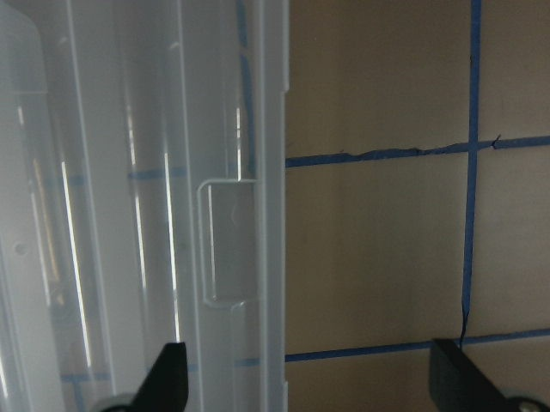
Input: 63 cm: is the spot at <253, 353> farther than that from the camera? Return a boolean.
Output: false
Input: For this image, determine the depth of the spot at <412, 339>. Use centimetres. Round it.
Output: Depth: 49 cm.
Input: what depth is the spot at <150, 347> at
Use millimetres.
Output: Depth: 478 mm.
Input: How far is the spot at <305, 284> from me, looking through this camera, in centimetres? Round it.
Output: Roughly 47 cm.
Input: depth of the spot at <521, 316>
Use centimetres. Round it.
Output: Its depth is about 49 cm.
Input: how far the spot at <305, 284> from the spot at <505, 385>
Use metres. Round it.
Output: Looks like 0.30 m.
